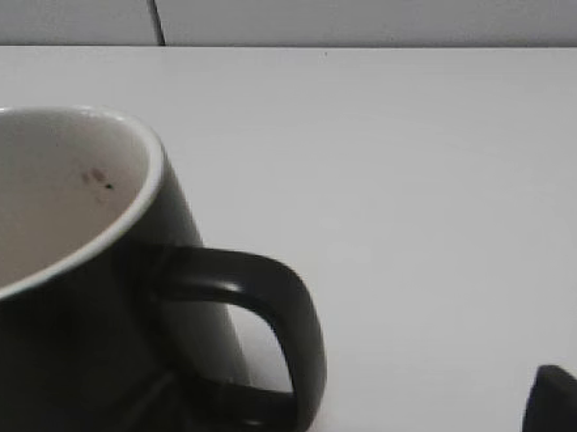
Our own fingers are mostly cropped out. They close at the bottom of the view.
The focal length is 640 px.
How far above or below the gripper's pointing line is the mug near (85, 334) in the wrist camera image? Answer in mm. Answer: 14 mm up
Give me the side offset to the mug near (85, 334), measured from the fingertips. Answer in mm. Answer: 52 mm to the left
